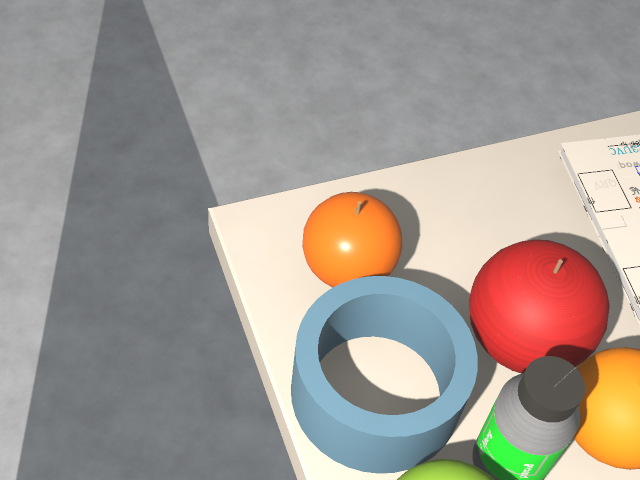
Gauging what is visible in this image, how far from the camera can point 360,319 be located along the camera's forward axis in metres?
0.55

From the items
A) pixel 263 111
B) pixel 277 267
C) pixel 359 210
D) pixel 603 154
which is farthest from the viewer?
pixel 263 111

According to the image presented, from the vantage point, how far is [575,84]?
1891mm

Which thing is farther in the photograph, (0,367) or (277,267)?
(0,367)

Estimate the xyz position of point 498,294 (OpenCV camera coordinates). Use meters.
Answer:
(0.100, 0.031, 0.523)

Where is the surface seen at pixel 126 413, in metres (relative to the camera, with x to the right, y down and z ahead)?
(-0.288, 0.258, 1.389)

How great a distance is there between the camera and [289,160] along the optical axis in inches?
67.37

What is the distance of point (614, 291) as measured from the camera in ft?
1.99

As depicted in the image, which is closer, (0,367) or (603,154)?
(603,154)

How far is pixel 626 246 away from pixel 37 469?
0.99 metres

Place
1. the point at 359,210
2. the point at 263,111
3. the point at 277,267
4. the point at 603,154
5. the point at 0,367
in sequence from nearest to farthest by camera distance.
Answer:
the point at 359,210, the point at 277,267, the point at 603,154, the point at 0,367, the point at 263,111

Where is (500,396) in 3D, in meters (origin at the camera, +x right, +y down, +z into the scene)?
(0.093, 0.081, 0.481)

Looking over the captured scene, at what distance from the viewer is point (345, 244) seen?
54.9 centimetres

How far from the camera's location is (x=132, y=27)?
1893mm

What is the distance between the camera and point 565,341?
514 millimetres

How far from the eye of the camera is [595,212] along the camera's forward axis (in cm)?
63.3

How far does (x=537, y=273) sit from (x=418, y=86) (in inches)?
54.11

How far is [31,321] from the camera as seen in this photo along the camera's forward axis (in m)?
1.47

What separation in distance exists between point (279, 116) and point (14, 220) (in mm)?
522

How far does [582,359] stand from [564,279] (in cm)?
5.0

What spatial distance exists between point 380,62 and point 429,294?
1.41 meters

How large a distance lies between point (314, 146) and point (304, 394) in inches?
49.65
